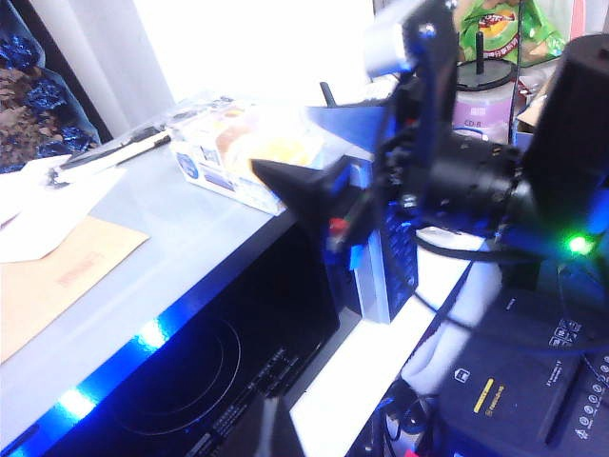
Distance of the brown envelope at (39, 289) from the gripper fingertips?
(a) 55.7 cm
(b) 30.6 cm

(b)

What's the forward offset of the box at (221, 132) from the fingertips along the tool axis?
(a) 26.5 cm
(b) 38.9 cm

(a)

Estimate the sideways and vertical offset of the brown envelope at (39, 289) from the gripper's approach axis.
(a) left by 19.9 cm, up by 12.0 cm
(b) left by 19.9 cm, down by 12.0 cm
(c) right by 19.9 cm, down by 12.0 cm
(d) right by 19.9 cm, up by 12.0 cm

(b)

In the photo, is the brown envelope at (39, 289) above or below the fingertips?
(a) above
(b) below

(a)

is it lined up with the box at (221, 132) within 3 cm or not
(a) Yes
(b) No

(b)

